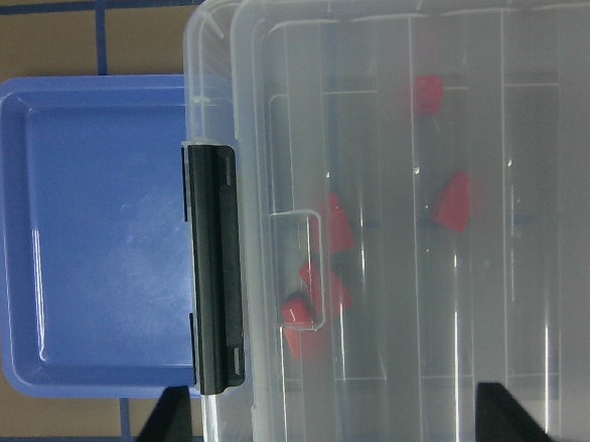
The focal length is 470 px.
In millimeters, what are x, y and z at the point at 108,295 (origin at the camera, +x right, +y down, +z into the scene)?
(-203, 81, 506)

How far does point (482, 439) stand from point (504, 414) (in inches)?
0.80

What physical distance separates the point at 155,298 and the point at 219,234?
0.24 metres

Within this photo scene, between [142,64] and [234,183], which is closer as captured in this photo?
[234,183]

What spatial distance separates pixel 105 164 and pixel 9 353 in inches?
8.86

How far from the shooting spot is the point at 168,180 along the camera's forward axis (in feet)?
1.62

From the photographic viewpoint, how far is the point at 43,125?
494 millimetres

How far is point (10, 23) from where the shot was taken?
0.49 m

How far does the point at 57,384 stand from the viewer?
49.8cm

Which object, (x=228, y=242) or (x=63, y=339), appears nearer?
(x=228, y=242)

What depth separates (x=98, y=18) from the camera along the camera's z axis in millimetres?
486

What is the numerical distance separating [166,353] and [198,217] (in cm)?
27.4

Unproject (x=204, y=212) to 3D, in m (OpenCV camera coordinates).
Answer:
(-0.057, -0.005, 0.293)

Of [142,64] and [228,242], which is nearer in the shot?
[228,242]

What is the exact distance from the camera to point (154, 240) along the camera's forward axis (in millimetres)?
499

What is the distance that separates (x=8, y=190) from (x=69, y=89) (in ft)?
0.41

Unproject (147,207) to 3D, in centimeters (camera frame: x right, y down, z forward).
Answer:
(-15.7, -1.4, 49.7)

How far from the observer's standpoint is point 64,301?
0.51m

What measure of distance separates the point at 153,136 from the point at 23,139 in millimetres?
139

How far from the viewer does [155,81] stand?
0.47 metres

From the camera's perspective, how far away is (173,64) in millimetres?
487
